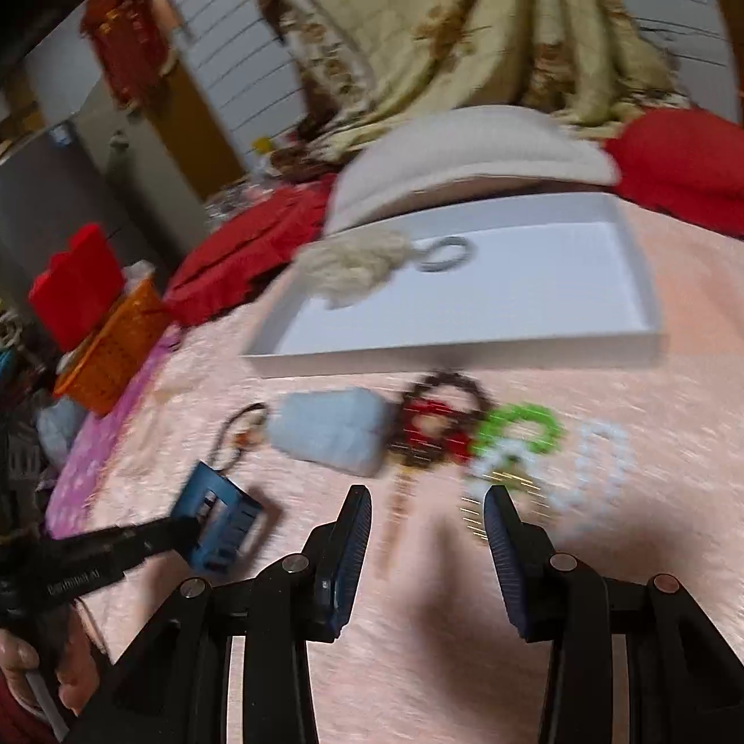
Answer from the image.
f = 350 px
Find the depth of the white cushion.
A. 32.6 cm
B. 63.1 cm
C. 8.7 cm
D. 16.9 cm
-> A
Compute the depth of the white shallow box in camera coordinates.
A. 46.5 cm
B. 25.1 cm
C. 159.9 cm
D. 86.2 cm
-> B
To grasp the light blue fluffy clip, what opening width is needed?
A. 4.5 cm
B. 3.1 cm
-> A
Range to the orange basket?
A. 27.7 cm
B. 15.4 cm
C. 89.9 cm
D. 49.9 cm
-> D
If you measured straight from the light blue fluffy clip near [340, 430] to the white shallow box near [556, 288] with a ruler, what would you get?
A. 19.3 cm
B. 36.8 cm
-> A
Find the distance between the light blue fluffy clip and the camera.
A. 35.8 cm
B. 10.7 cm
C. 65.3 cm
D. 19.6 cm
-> D
